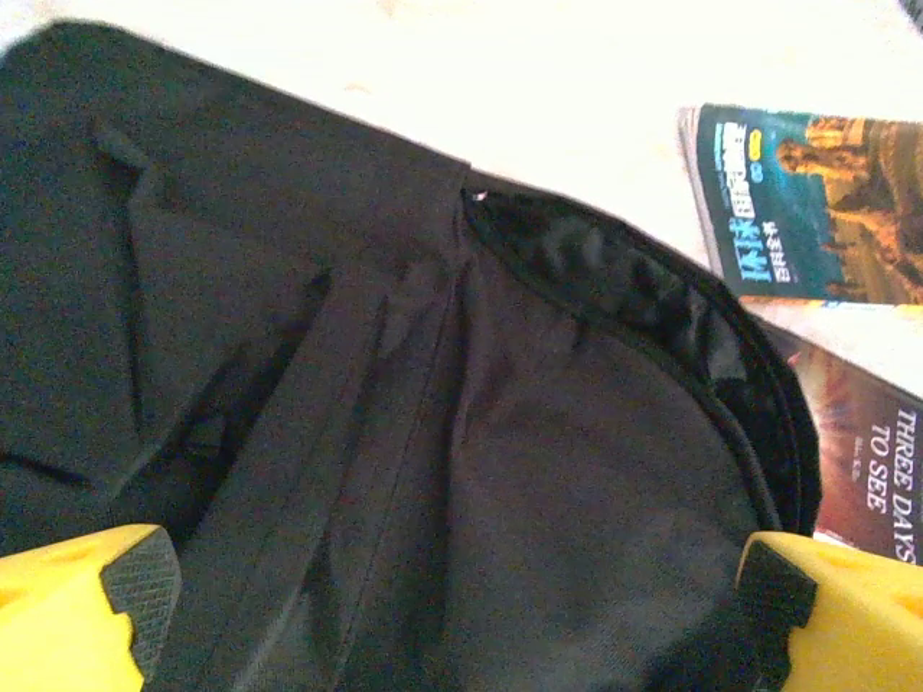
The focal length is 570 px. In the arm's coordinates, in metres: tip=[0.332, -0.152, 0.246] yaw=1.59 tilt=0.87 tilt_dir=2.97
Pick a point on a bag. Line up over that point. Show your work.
Bag: at (450, 436)
Spot straight below the gripper: (380, 573)
Error right in the image ≈ 0.027 m
Error up in the image ≈ 0.054 m
Image right, in the arm's axes = (cos(yaw), sin(yaw)) = (cos(1.59), sin(1.59)) = (-0.019, 1.000)
Image up, in the arm's axes = (-sin(yaw), cos(yaw)) = (-1.000, -0.019)
Move = error right × image right + error up × image up = 0.027 × (-0.019, 1.000) + 0.054 × (-1.000, -0.019) = (-0.055, 0.026) m
Target = tip + move = (0.332, -0.152) + (-0.055, 0.026) = (0.277, -0.126) m
Distance to move = √((-0.055)² + 0.026²) = 0.061 m
Lined up before the move (within 0.02 m)? 0.061 ≥ 0.02, so no
